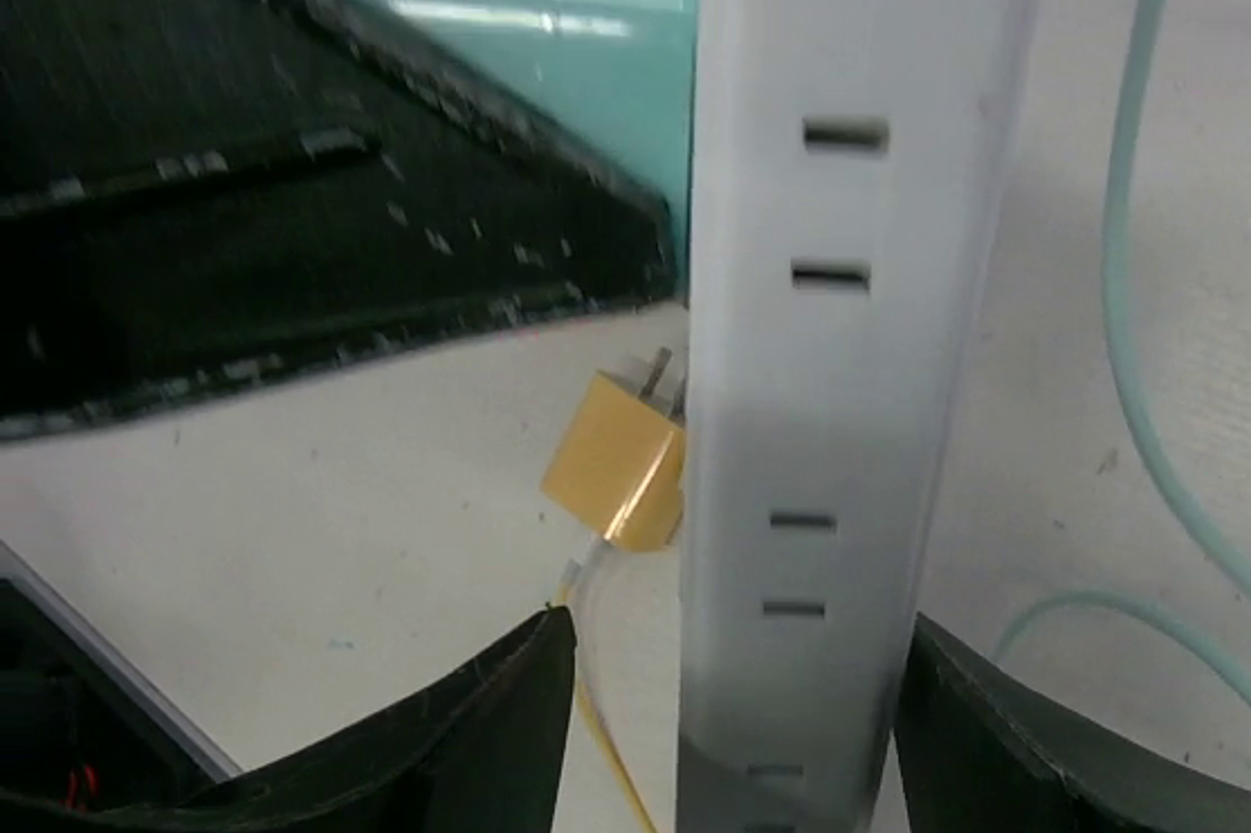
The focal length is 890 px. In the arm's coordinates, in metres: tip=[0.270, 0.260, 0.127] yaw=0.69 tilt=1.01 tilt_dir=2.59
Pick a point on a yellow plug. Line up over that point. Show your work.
Yellow plug: at (616, 468)
Going straight down, the gripper lands at: (919, 607)
Error right in the image ≈ -0.084 m
Error up in the image ≈ 0.042 m
Image right, in the arm's axes = (cos(yaw), sin(yaw)) = (cos(0.69), sin(0.69)) = (0.771, 0.637)
Image up, in the arm's axes = (-sin(yaw), cos(yaw)) = (-0.637, 0.771)
Move = error right × image right + error up × image up = -0.084 × (0.771, 0.637) + 0.042 × (-0.637, 0.771) = (-0.092, -0.021) m
Target = tip + move = (0.270, 0.260) + (-0.092, -0.021) = (0.178, 0.239) m
Distance to move = √((-0.092)² + (-0.021)²) = 0.094 m
Already lined up (within 0.02 m)? 0.094 ≥ 0.02, so no
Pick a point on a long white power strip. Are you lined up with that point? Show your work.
Long white power strip: at (856, 102)
Going straight down, the gripper lands at: (919, 607)
Error right in the image ≈ 0.045 m, after correcting for the viewing angle (in raw pixels, the point is left of the landing spot)
Error up in the image ≈ 0.053 m
Image right, in the arm's axes = (cos(yaw), sin(yaw)) = (cos(0.69), sin(0.69)) = (0.771, 0.637)
Image up, in the arm's axes = (-sin(yaw), cos(yaw)) = (-0.637, 0.771)
Move = error right × image right + error up × image up = 0.045 × (0.771, 0.637) + 0.053 × (-0.637, 0.771) = (0.001, 0.070) m
Target = tip + move = (0.270, 0.260) + (0.001, 0.070) = (0.271, 0.330) m
Distance to move = √(0.001² + 0.070²) = 0.070 m
Lined up (within 0.02 m)? 0.070 ≥ 0.02, so no
